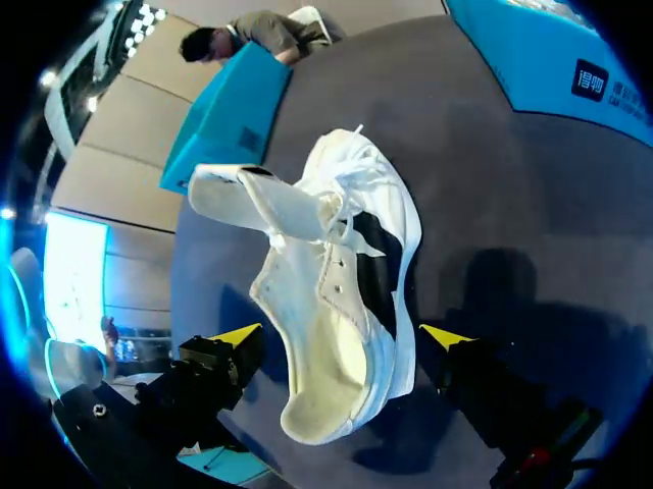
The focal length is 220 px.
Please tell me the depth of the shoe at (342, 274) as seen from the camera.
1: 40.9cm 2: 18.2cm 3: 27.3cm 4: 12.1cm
4
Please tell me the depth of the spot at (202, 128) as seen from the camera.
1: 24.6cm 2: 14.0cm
1
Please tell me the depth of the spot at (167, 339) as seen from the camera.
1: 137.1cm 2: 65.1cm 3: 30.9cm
1
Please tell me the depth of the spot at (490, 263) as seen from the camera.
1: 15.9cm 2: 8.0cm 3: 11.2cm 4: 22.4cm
1
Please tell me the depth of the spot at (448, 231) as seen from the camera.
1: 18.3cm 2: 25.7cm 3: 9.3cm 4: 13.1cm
1
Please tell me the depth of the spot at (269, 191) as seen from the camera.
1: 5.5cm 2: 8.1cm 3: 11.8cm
2
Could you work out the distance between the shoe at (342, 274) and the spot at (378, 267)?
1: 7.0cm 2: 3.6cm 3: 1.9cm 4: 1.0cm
2
